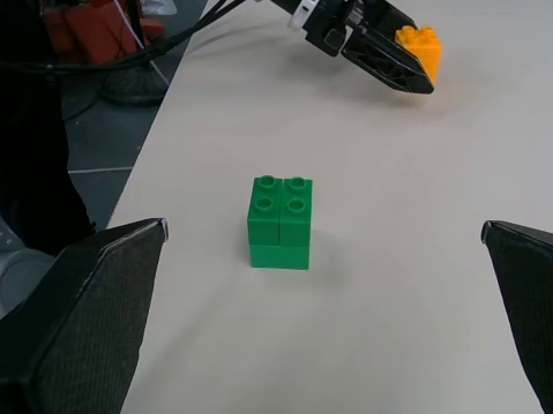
hey which is further back, point column 105, row 287 or point column 263, row 202
point column 263, row 202
how much deeper in the frame is point column 236, row 246 than point column 170, row 392
Roughly is fine.
57mm
Depth to point column 207, row 399, please. Roughly is fine.
191mm
what's the real distance point column 170, row 392 to point column 105, row 287
Roughly is fine.
138mm
Does point column 266, row 290 or point column 111, row 278 sit farther from the camera?
point column 266, row 290
Work out how far point column 111, row 278 is from point column 266, row 290. Roughly is fine.
160mm
